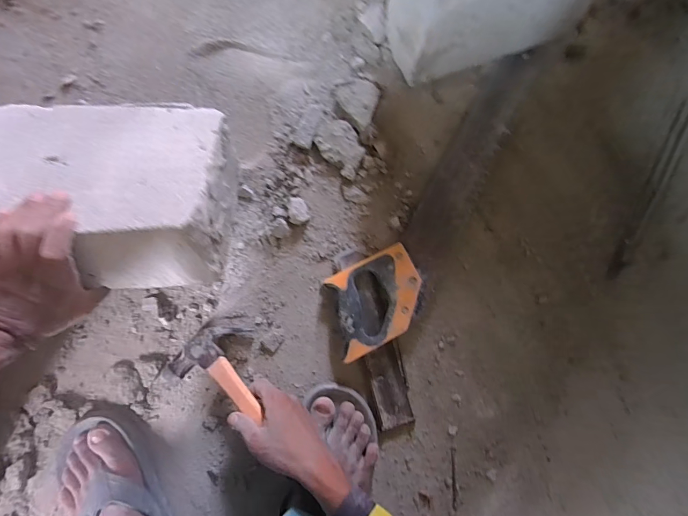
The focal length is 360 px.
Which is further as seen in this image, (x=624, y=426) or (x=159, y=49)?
(x=159, y=49)

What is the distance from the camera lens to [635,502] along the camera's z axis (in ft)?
1.146

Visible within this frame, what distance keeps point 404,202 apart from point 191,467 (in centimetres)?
47.7

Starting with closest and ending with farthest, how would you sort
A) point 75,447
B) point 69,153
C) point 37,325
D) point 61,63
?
point 37,325, point 69,153, point 75,447, point 61,63

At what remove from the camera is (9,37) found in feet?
1.707

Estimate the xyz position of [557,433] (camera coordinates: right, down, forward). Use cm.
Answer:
(27.6, 22.6, 47.0)

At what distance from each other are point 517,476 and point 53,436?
628 mm

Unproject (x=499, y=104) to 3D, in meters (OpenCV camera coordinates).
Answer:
(0.231, -0.228, 0.540)

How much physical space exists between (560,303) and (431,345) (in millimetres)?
191

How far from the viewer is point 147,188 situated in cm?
37.2

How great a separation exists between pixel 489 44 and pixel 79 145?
0.528 metres

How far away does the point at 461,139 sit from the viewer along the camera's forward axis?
0.535 meters

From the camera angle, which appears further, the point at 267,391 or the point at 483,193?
the point at 483,193

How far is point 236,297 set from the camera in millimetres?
517

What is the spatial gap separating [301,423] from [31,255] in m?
0.323

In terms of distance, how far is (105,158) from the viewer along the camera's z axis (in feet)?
1.301

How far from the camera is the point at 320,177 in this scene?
0.530 metres

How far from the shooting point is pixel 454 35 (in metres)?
0.446

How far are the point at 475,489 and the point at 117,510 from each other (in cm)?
46.0

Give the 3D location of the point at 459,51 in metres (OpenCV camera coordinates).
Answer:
(0.151, -0.271, 0.476)

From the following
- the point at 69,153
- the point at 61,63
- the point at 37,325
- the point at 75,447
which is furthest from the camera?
the point at 61,63

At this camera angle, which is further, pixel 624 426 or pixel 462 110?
pixel 462 110

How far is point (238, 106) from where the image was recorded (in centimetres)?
53.1
